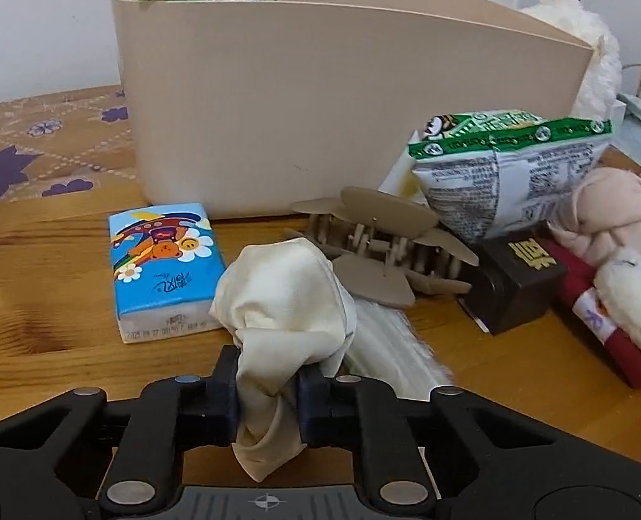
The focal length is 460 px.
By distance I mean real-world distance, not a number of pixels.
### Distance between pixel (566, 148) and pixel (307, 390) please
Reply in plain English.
I'd say 15.5 cm.

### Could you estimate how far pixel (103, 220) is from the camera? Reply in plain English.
Pixel (103, 220) sits about 23.1 cm away.

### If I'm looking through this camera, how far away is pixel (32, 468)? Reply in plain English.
5.7 cm from the camera.

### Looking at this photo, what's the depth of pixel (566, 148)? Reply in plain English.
It's roughly 18.0 cm from the lens.

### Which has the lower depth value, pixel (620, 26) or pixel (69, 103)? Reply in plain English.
It looks like pixel (69, 103) is nearer.

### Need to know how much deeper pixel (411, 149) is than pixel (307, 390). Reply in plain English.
by 5.6 cm

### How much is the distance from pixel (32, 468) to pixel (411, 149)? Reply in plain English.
About 15.4 cm.

